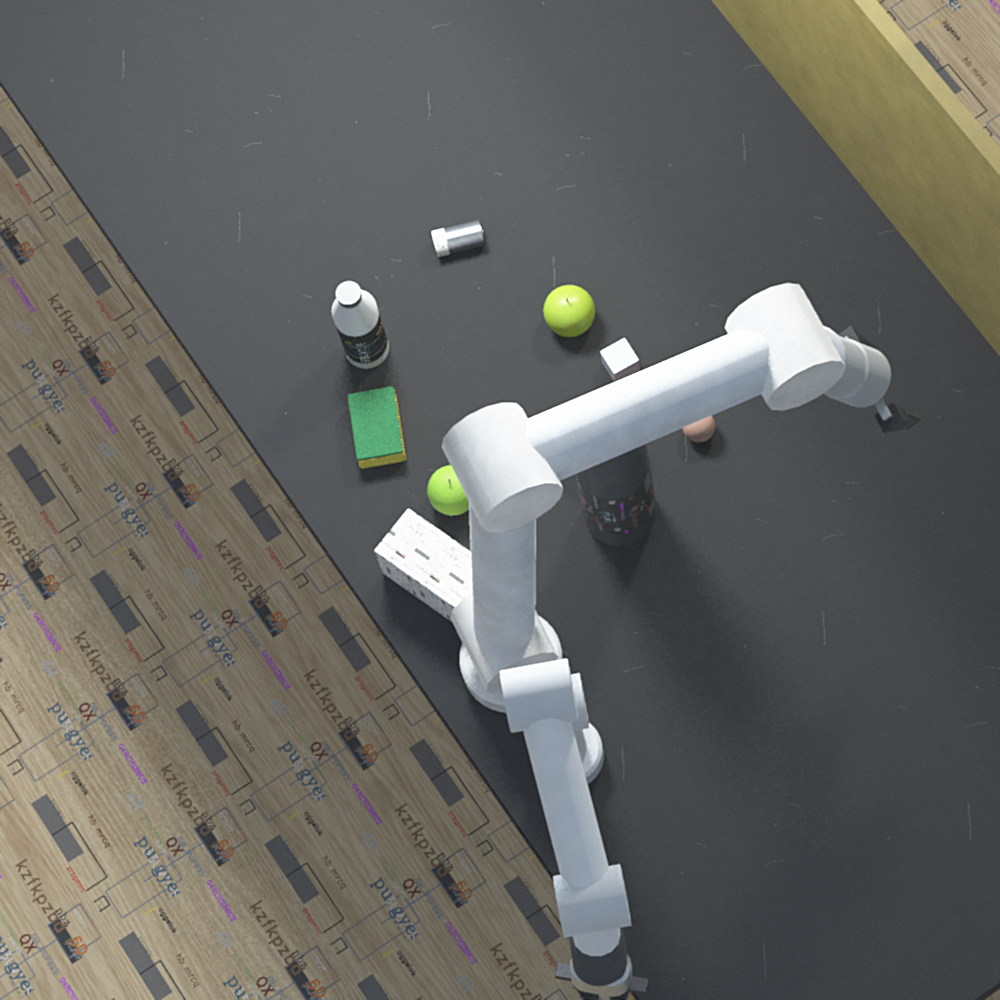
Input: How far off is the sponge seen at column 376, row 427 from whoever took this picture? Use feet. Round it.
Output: 13 feet
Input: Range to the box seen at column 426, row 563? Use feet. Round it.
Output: 13 feet
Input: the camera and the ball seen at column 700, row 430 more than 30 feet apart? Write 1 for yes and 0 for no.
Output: 0
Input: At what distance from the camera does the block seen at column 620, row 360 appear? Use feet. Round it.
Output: 13 feet
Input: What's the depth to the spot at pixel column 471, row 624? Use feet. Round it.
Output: 13 feet
